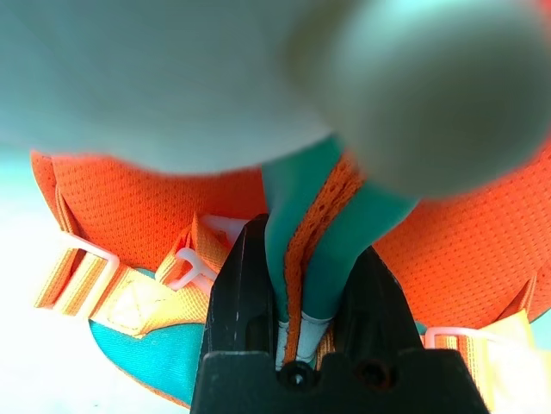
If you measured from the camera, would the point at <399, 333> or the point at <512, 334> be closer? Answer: point at <399, 333>
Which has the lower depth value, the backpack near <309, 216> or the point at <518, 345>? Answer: backpack near <309, 216>
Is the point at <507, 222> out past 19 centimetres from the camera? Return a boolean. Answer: false
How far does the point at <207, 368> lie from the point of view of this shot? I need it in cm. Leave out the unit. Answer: 6.1
